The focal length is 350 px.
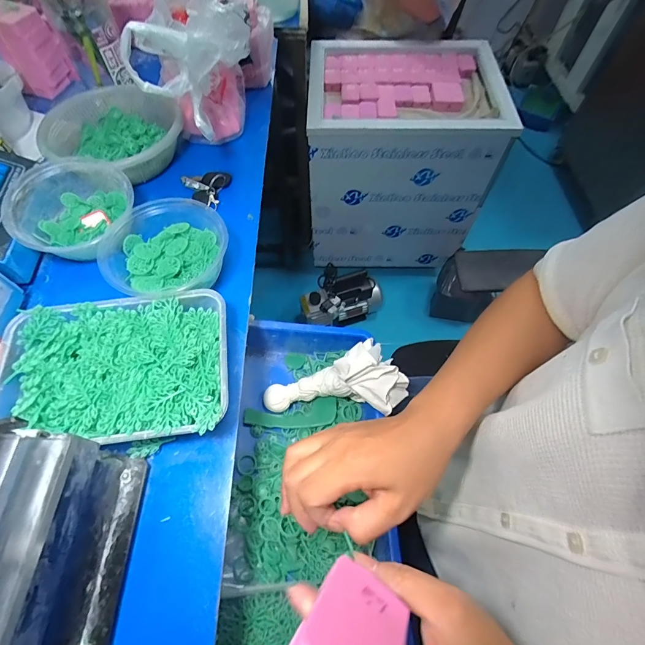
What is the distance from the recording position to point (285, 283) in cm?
135.1

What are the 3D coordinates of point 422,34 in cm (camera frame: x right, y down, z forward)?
(29.1, -84.0, 103.5)

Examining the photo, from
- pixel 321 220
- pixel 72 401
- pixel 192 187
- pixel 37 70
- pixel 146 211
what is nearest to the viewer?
pixel 72 401

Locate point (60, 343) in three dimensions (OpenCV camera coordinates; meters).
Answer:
(-0.263, 0.021, 0.356)

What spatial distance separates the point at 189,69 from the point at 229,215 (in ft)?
0.540

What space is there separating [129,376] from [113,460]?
77 mm

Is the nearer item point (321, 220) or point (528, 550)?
point (528, 550)

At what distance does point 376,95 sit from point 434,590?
1033mm

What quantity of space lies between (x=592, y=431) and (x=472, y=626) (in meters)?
0.121

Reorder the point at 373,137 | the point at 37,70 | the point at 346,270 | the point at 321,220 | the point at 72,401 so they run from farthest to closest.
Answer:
the point at 346,270
the point at 321,220
the point at 373,137
the point at 37,70
the point at 72,401

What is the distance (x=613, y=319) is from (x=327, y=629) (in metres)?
0.226

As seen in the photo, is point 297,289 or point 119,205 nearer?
point 119,205

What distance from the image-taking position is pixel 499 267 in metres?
0.512

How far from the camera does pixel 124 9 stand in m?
0.646

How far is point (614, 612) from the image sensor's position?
0.174 metres

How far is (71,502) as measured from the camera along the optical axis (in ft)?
0.792

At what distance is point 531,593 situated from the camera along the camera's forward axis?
9.36 inches

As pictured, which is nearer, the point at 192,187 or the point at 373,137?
the point at 192,187

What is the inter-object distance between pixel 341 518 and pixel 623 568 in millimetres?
154

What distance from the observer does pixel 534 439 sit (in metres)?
0.231

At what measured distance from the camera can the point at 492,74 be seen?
43.06 inches

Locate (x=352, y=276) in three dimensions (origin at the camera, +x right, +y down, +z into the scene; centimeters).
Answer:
(9.2, -14.3, 109.6)

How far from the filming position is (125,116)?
541 millimetres
